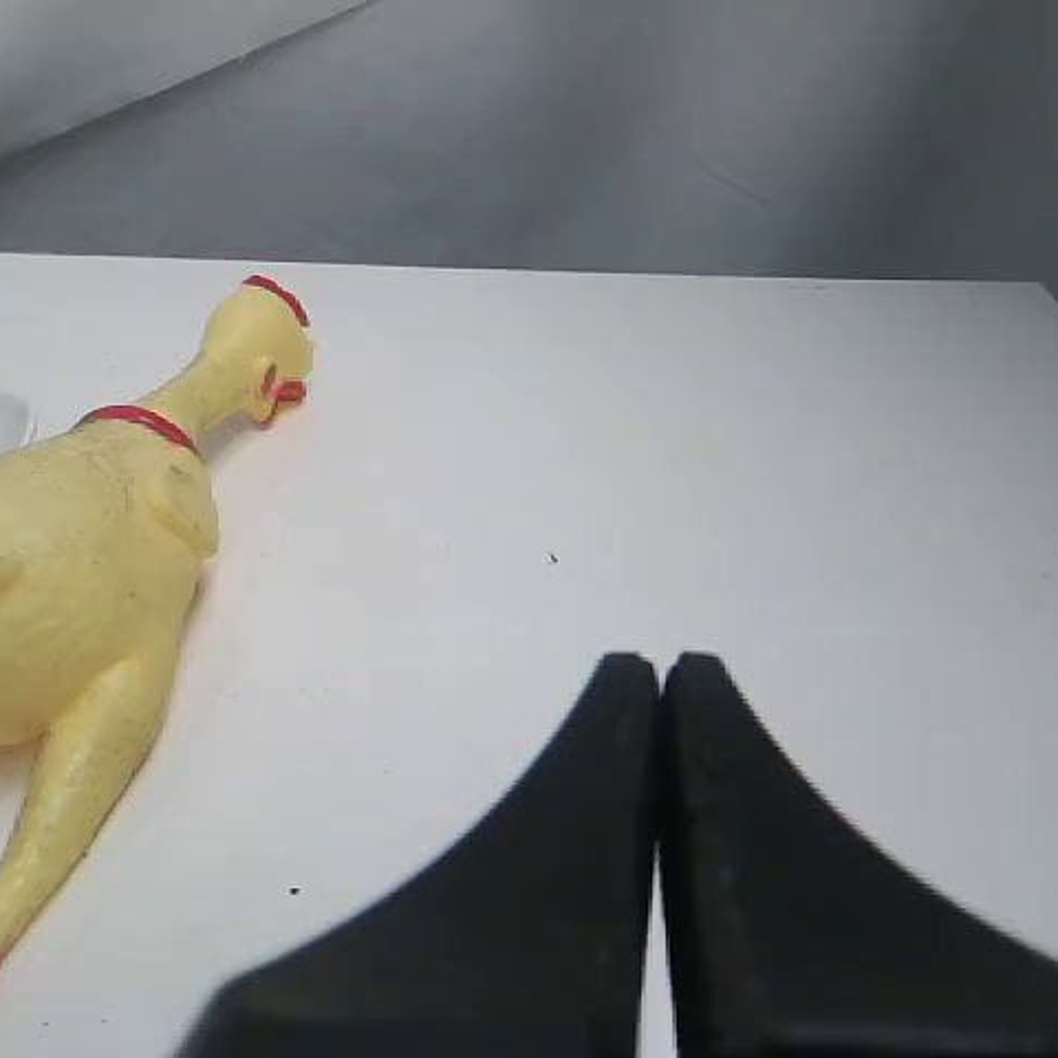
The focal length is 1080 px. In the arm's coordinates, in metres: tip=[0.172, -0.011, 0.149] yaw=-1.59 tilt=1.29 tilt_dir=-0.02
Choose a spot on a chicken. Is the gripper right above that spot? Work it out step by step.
Chicken: pixel (65, 587)
Going straight down, the gripper lands: below the image
Offset right in the image: about -0.163 m
Offset up in the image: about 0.161 m
Image right, in the arm's axes = (cos(yaw), sin(yaw)) = (cos(-1.59), sin(-1.59)) = (-0.019, -1.000)
Image up, in the arm's axes = (-sin(yaw), cos(yaw)) = (1.000, -0.019)
Move = offset right * image right + offset up * image up = -0.163 * (-0.019, -1.000) + 0.161 * (1.000, -0.019) = (0.164, 0.160) m
Goal = tip + move = (0.172, -0.011) + (0.164, 0.160) = (0.336, 0.149) m
Length of the move = sqrt(0.164^2 + 0.160^2) = 0.229 m
Lined up (within 0.02 m)? 0.229 >= 0.02, so no
